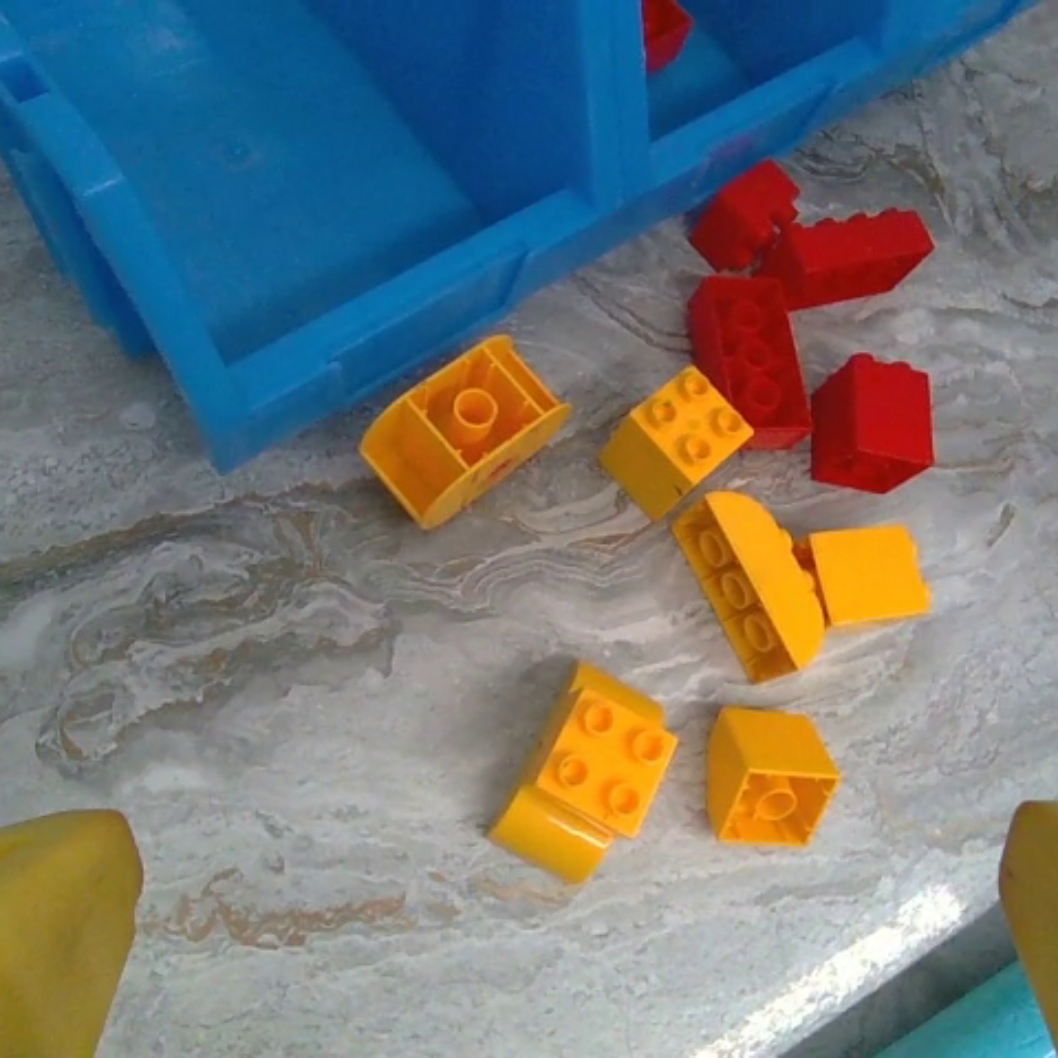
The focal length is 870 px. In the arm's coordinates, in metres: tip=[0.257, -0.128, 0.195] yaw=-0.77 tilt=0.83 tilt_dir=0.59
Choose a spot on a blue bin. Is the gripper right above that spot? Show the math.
Blue bin: pixel (294, 197)
Where the gripper would land: (427, 856)
Gap right in the image ~ -0.062 m
Gap up in the image ~ 0.226 m
Image right, in the arm's axes = (cos(yaw), sin(yaw)) = (cos(-0.77), sin(-0.77)) = (0.718, -0.696)
Image up, in the arm's axes = (-sin(yaw), cos(yaw)) = (0.696, 0.718)
Move = gap right * image right + gap up * image up = -0.062 * (0.718, -0.696) + 0.226 * (0.696, 0.718) = (0.113, 0.205) m
Goal = tip + move = (0.257, -0.128) + (0.113, 0.205) = (0.370, 0.077) m
Length of the move = sqrt(0.113**2 + 0.205**2) = 0.234 m
Lined up (within 0.02 m)? 0.234 >= 0.02, so no
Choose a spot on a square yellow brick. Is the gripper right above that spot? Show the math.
Square yellow brick: pixel (671, 441)
Where the gripper would land: (427, 856)
Gap right in the image ~ 0.068 m
Gap up in the image ~ 0.126 m
Image right, in the arm's axes = (cos(yaw), sin(yaw)) = (cos(-0.77), sin(-0.77)) = (0.718, -0.696)
Image up, in the arm's axes = (-sin(yaw), cos(yaw)) = (0.696, 0.718)
Move = gap right * image right + gap up * image up = 0.068 * (0.718, -0.696) + 0.126 * (0.696, 0.718) = (0.137, 0.043) m
Goal = tip + move = (0.257, -0.128) + (0.137, 0.043) = (0.394, -0.085) m
Length of the move = sqrt(0.137**2 + 0.043**2) = 0.144 m
Lined up (within 0.02 m)? 0.144 >= 0.02, so no
